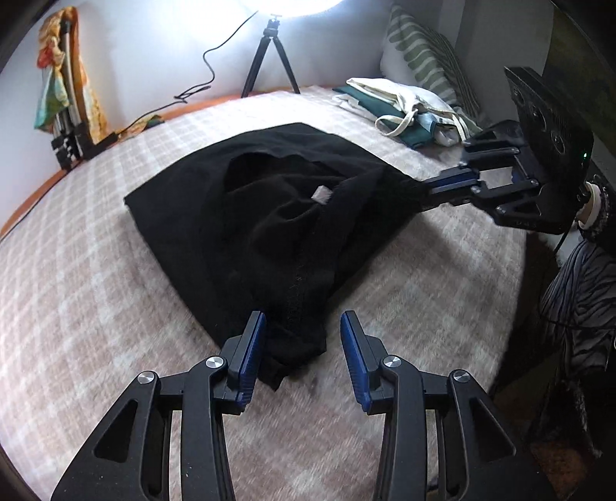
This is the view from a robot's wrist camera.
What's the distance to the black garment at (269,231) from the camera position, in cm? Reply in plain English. Close to 14.6 cm.
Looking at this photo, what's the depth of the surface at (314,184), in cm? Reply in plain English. 18.2 cm, roughly.
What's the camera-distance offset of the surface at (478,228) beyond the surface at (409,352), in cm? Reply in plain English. I'd say 8.8 cm.
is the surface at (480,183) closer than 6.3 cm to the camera No.
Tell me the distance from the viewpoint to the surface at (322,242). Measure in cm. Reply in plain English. Looks like 15.1 cm.
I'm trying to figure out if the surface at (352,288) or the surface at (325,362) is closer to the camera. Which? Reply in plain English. The surface at (325,362) is nearer the lens.
